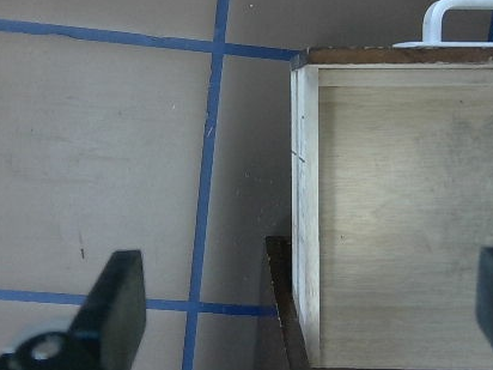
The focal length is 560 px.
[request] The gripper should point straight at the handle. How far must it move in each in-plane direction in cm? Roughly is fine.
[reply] 10 cm right, 7 cm up.
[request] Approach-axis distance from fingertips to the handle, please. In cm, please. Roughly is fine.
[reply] 20 cm.
